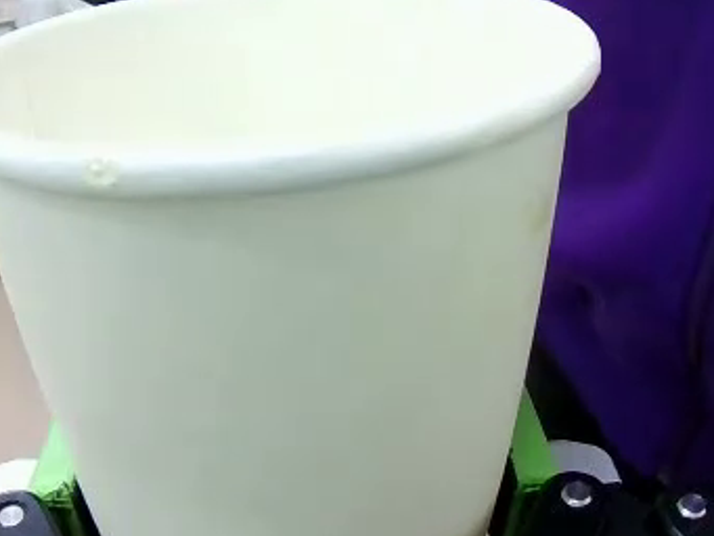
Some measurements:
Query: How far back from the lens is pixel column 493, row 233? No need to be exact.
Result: About 7 cm from the camera.
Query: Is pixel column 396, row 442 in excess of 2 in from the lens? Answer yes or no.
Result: yes
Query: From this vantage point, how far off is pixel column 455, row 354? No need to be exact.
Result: The depth is 8 cm.
